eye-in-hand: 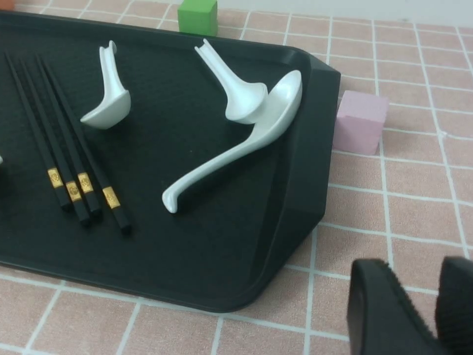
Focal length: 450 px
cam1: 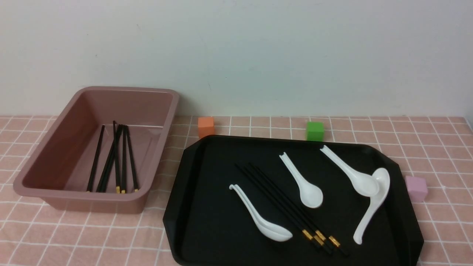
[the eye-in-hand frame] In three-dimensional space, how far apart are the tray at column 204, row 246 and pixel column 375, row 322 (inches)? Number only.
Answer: 8.2
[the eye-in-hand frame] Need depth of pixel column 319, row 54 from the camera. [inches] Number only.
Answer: 18.7
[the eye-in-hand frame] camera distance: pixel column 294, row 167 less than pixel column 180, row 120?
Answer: Yep.
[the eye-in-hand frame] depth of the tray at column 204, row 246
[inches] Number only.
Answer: 11.2
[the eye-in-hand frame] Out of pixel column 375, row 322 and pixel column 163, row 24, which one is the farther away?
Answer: pixel column 163, row 24
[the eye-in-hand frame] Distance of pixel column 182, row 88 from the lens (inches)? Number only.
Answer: 16.3
